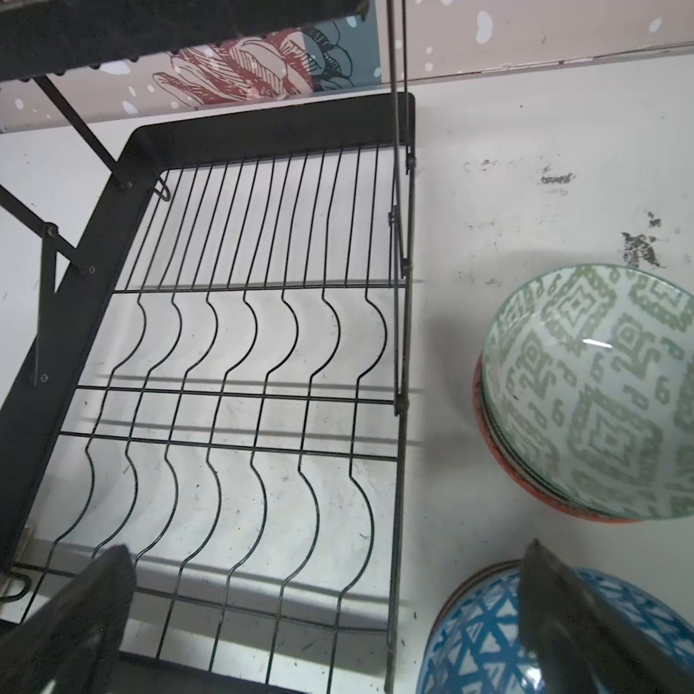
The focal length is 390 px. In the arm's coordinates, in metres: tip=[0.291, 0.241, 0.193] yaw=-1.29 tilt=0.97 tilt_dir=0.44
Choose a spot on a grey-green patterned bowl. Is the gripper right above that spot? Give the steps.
Grey-green patterned bowl: at (626, 406)
Going straight down, the gripper lands at: (382, 561)
Offset right in the image ≈ 0.145 m
Offset up in the image ≈ 0.072 m
Image right, in the arm's axes = (cos(yaw), sin(yaw)) = (cos(-1.29), sin(-1.29)) = (0.277, -0.961)
Image up, in the arm's axes = (-sin(yaw), cos(yaw)) = (0.961, 0.277)
Move = offset right × image right + offset up × image up = 0.145 × (0.277, -0.961) + 0.072 × (0.961, 0.277) = (0.109, -0.119) m
New position = tip + move = (0.291, 0.241) + (0.109, -0.119) = (0.400, 0.122) m
Distance to move = √(0.109² + (-0.119)²) = 0.161 m
Lined up (within 0.02 m)? 0.161 ≥ 0.02, so no
